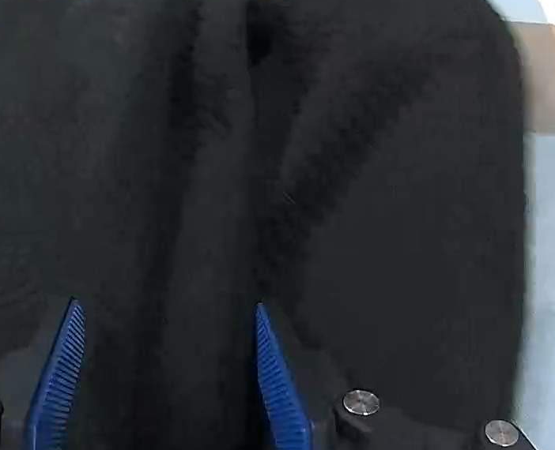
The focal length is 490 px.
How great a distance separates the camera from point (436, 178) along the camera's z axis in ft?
0.447

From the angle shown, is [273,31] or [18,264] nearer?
[18,264]

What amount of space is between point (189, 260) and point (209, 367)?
0.033 meters

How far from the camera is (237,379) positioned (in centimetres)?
12.0

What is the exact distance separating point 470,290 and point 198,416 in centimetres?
7.9

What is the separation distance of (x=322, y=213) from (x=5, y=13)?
0.194m

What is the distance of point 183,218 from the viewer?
0.477ft

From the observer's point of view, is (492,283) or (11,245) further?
(11,245)

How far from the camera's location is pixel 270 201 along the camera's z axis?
5.82 inches

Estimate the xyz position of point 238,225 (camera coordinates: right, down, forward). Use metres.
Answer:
(-0.011, 0.000, 0.142)

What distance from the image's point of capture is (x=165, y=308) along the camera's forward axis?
13.3 cm

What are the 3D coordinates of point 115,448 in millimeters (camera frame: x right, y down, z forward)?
(-38, 59, 111)

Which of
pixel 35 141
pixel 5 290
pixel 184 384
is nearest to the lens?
pixel 184 384

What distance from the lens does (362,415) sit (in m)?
0.078

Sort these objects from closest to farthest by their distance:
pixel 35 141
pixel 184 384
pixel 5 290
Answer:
pixel 184 384, pixel 5 290, pixel 35 141

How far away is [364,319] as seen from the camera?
0.129 metres

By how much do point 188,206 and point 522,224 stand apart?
0.102 metres

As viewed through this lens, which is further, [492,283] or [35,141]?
[35,141]

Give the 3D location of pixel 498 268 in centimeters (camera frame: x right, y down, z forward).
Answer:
(6.3, 1.2, 12.6)

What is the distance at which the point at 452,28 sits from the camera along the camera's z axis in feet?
0.503

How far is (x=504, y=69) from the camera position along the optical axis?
0.148 metres

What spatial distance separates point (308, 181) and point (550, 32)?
5.34 inches

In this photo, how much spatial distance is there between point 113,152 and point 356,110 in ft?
0.259
